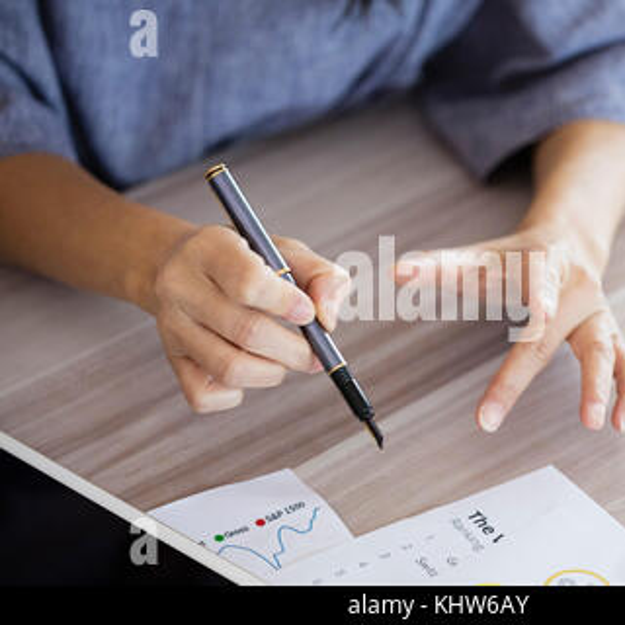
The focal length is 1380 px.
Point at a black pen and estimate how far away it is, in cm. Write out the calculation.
Location: (284, 272)
Edges: (213, 166), (383, 444)
Size in pixels = sqrt((383 - 213)^2 + (444 - 166)^2) = 326 px
Actual size ≈ 12.3 cm
Distance from the camera = focal length * actual size / size in pixels = 1380 * 12.3 / 326 = 52.1 cm
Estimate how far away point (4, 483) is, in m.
0.492
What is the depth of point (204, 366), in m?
0.535
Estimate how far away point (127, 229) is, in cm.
57.8
